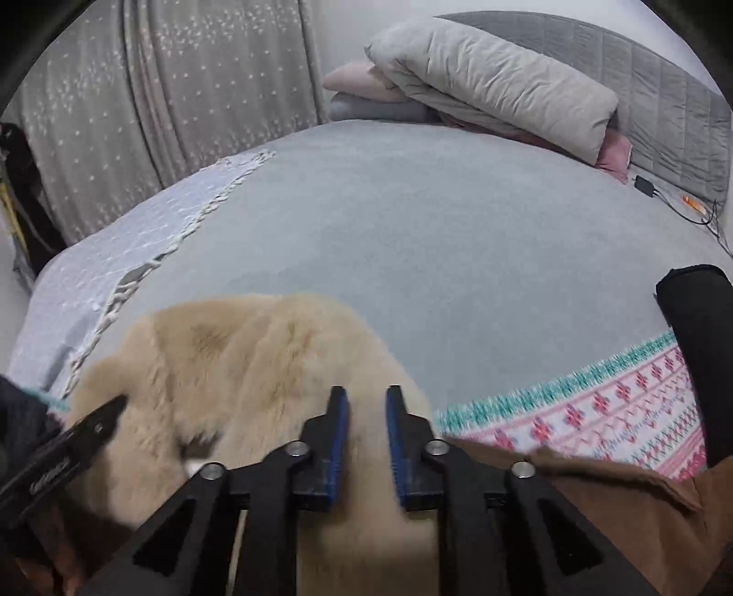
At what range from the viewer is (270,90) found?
1.317m

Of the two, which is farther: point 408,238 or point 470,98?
point 470,98

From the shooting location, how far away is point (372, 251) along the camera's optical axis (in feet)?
0.827

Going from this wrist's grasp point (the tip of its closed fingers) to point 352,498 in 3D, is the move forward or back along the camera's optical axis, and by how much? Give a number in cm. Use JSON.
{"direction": "back", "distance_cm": 4.3}

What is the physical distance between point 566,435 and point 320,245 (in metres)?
0.257

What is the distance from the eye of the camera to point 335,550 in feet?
0.247

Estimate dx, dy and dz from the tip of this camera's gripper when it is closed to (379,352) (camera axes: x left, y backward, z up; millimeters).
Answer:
(-4, 0, 22)

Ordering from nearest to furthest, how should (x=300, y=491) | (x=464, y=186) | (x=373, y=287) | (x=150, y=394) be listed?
(x=300, y=491) → (x=150, y=394) → (x=373, y=287) → (x=464, y=186)

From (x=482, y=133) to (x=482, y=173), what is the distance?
49.9 cm

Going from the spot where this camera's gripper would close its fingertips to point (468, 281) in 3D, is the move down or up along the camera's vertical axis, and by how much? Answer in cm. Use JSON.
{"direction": "up", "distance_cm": 6.8}

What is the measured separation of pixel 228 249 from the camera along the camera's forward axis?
293 mm

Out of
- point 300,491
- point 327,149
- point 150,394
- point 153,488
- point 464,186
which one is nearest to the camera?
point 300,491

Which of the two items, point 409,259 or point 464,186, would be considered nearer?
point 409,259

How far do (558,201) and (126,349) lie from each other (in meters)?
0.518

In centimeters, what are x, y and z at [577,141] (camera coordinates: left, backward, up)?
(-57.9, -49.6, 49.7)

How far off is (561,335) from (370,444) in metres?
0.155

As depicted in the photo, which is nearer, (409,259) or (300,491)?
(300,491)

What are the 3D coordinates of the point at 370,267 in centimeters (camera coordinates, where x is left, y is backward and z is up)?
(-0.2, -23.5, 4.5)

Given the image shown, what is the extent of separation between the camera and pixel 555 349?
0.158 meters

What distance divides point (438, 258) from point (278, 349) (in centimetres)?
16.2

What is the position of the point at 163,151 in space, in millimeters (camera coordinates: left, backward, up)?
(1232, -1122, 1022)

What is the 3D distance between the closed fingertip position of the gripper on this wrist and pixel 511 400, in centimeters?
7.8

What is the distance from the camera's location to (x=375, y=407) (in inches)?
4.30

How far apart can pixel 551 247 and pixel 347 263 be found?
0.209 metres

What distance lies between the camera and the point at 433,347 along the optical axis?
0.565 feet

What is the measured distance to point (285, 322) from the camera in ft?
0.472

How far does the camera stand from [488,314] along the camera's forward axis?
0.187 metres
